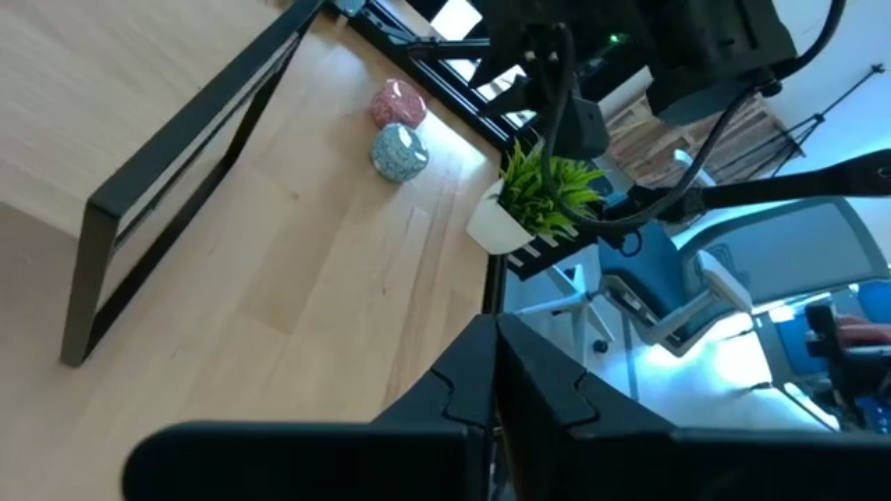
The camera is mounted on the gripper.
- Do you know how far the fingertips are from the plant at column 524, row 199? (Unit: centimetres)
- 40.3 centimetres
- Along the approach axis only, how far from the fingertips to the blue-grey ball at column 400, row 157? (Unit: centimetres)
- 39.8 centimetres
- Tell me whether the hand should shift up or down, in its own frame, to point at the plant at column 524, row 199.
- down
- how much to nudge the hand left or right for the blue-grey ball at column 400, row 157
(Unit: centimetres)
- left: 6.5 centimetres
